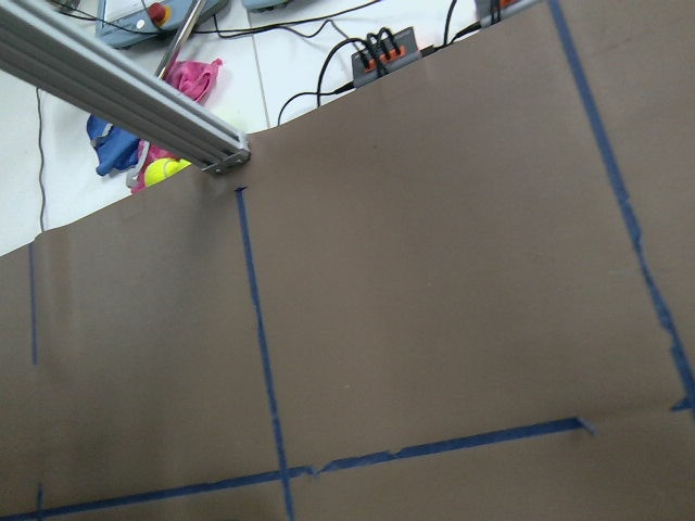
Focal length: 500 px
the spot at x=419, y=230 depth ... 52.7 centimetres
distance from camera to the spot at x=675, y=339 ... 41.7 centimetres
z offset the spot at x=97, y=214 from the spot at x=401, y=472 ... 24.4 centimetres
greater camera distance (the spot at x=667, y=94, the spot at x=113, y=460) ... the spot at x=113, y=460
